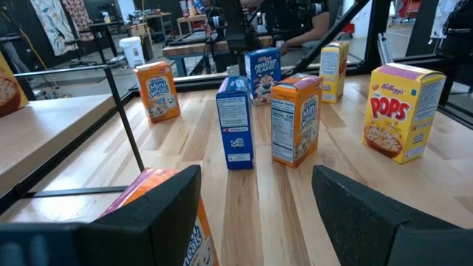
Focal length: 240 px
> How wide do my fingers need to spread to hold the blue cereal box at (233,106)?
roughly 42 mm
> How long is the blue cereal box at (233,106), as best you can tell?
roughly 137 mm
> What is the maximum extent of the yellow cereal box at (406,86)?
roughly 130 mm
